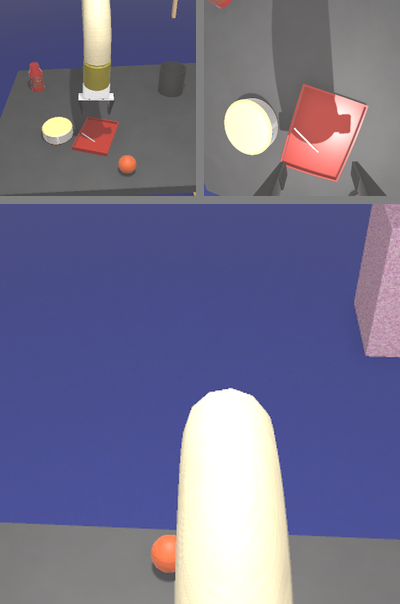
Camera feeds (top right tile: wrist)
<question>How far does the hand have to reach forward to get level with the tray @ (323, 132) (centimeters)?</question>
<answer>8.8</answer>
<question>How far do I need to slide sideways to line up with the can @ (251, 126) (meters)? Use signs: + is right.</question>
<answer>-0.095</answer>
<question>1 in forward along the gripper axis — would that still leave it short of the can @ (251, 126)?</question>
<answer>yes</answer>
